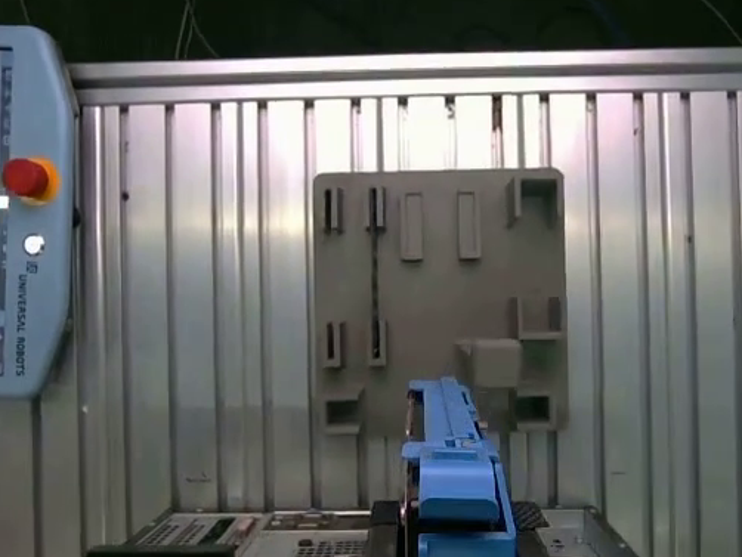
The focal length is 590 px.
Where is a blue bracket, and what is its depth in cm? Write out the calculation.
Pixel: (467, 526)
Endpoints: (419, 519), (510, 512)
Size in pixels = sqrt((510 - 419)^2 + (519 - 512)^2) = 91 px
True size ≈ 2.2 cm
Distance = focal length * true size / size in pixels = 590 * 2.2 / 91 = 14.3 cm
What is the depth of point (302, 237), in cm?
49.8
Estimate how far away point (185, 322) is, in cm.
49.8
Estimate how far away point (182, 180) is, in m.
0.499
